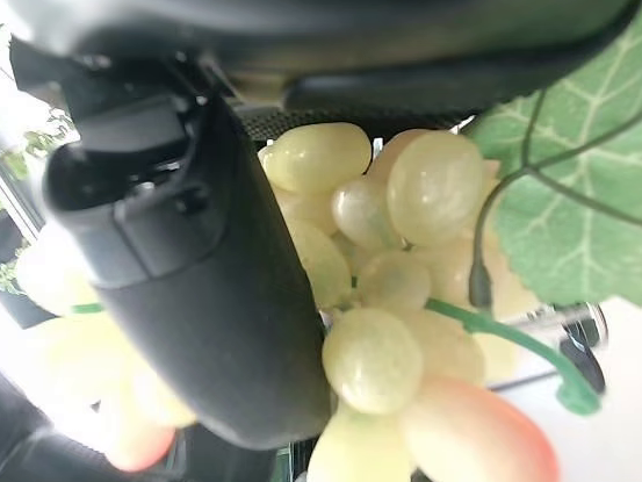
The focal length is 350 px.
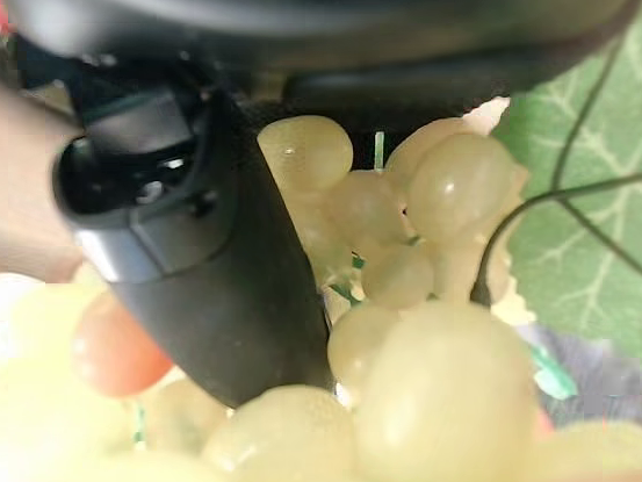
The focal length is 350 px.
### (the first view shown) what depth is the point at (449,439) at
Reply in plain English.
From where the picture was taken, the point at (449,439) is about 8.0 centimetres away.

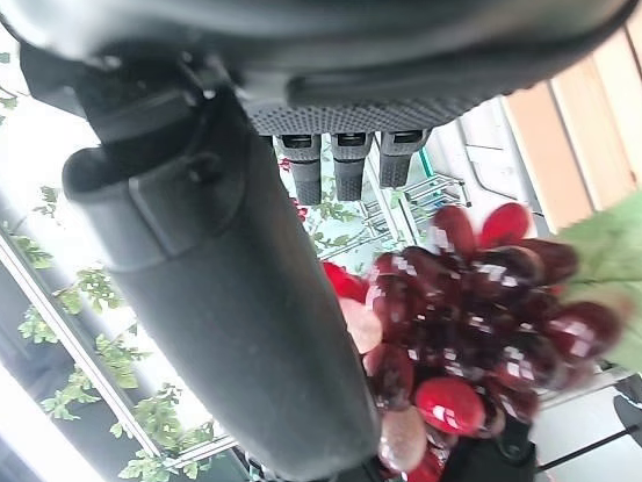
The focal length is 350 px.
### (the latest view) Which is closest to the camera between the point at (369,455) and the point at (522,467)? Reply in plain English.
Comparing how far the point at (369,455) and the point at (522,467) are from the camera, the nearer is the point at (369,455).

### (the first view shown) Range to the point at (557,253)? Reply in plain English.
The camera depth at the point at (557,253) is 9.8 centimetres.

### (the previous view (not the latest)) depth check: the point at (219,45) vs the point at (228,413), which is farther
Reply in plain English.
Of the two, the point at (219,45) and the point at (228,413), the farther is the point at (228,413).

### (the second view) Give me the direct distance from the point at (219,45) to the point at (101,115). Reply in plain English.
The real-world distance between the point at (219,45) and the point at (101,115) is approximately 1.6 centimetres.

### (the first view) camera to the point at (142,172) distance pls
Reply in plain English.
The distance from the camera to the point at (142,172) is 5.6 centimetres.

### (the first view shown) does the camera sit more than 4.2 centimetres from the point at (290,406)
Yes

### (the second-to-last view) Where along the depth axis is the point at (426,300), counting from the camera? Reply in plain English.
The range from the camera to the point at (426,300) is 9.7 centimetres.

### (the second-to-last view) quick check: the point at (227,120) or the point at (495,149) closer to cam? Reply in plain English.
Between the point at (495,149) and the point at (227,120), the nearer to the camera turns out to be the point at (227,120).

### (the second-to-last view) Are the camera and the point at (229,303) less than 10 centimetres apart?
Yes

